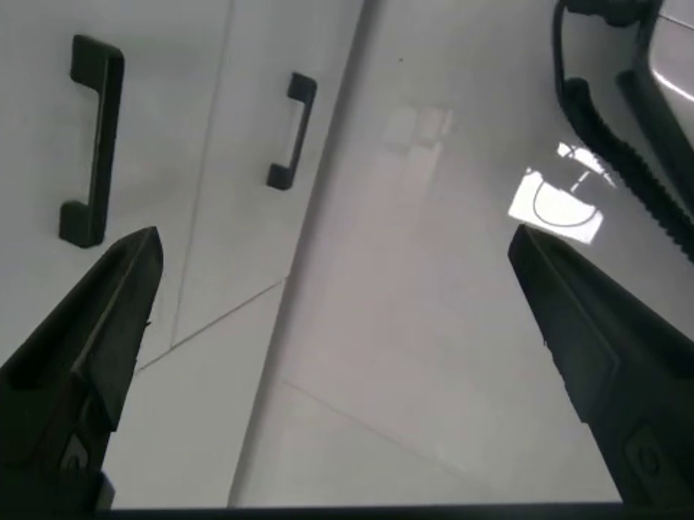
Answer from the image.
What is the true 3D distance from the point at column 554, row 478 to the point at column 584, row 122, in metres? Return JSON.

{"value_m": 0.428}

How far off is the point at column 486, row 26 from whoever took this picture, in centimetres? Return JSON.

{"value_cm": 51.8}

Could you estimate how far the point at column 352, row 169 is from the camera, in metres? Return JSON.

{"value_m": 0.603}

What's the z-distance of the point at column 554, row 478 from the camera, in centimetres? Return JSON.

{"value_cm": 59.0}

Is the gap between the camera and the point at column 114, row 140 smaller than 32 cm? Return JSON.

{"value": true}

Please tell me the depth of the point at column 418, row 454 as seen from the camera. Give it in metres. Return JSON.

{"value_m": 0.650}

